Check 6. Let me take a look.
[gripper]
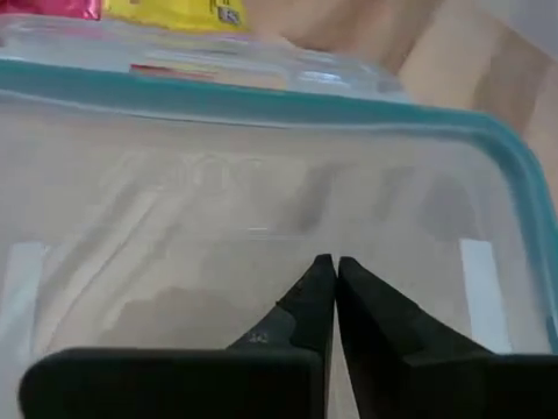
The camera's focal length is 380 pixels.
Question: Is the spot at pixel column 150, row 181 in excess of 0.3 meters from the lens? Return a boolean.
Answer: false

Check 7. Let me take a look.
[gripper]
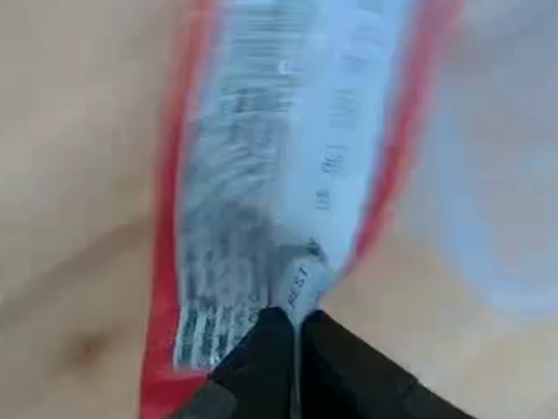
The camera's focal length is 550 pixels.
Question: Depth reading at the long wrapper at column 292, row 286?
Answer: approx. 0.108 meters

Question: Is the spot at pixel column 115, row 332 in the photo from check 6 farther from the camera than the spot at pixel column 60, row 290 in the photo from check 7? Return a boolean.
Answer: false

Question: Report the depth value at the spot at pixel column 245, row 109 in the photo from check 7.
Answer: approx. 0.135 meters

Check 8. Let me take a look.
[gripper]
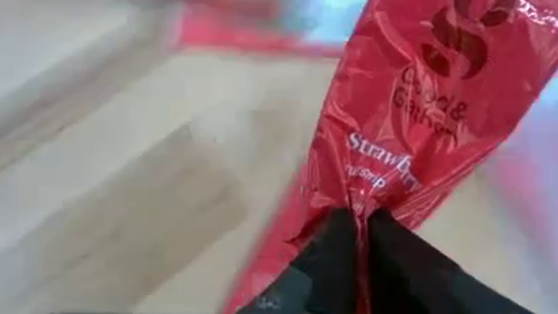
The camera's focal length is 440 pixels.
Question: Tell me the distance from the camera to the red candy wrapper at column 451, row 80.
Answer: approx. 0.107 meters

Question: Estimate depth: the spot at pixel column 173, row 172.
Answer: approx. 0.179 meters

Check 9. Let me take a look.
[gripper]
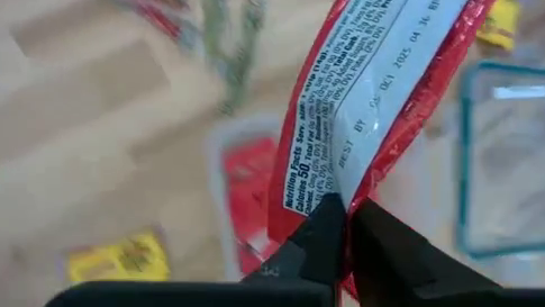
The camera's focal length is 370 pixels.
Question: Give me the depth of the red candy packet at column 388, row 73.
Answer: approx. 0.098 meters

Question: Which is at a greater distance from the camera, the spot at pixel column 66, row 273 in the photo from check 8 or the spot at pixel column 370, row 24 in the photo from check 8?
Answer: the spot at pixel column 66, row 273 in the photo from check 8

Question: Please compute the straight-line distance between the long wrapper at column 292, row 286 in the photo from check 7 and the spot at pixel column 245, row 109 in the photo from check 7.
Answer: approx. 0.049 meters

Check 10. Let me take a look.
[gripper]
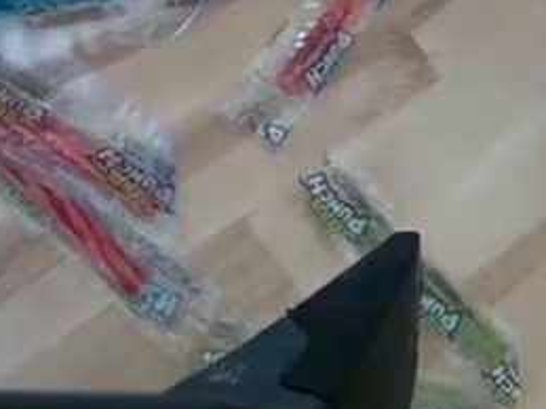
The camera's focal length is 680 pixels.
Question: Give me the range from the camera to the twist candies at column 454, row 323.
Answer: approx. 0.264 meters

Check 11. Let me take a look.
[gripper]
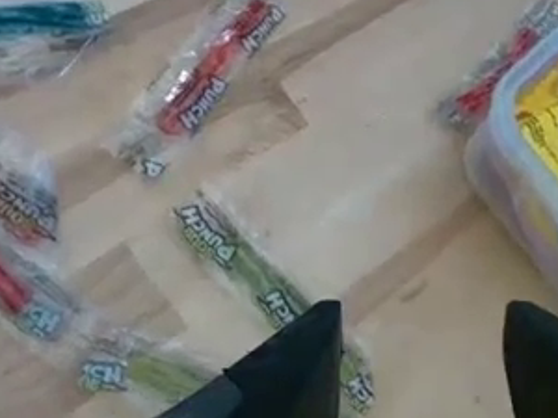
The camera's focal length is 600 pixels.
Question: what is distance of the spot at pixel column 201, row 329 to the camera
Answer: approx. 0.253 meters

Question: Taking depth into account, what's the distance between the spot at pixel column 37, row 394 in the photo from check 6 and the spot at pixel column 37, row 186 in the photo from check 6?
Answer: approx. 0.152 meters

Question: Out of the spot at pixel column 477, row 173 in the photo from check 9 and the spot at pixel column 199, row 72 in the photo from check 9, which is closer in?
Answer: the spot at pixel column 199, row 72 in the photo from check 9

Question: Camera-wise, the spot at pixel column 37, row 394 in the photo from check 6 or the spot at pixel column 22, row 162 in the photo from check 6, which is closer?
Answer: the spot at pixel column 37, row 394 in the photo from check 6

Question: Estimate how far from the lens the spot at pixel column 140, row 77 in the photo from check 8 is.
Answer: approx. 0.179 meters

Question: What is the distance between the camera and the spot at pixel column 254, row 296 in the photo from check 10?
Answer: approx. 0.259 meters

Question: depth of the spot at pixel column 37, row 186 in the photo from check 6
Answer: approx. 0.164 meters

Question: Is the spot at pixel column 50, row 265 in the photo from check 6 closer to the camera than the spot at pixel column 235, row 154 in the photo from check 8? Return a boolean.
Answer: true

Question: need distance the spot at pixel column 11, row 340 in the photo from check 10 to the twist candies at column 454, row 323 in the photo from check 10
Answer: approx. 0.153 meters

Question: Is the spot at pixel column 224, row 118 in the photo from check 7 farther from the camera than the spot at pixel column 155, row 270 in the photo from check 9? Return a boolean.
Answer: false

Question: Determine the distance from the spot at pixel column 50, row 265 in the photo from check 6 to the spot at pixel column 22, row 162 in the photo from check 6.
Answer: approx. 0.051 meters

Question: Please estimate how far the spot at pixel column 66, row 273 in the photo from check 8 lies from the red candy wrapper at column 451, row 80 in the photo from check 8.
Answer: approx. 0.148 meters

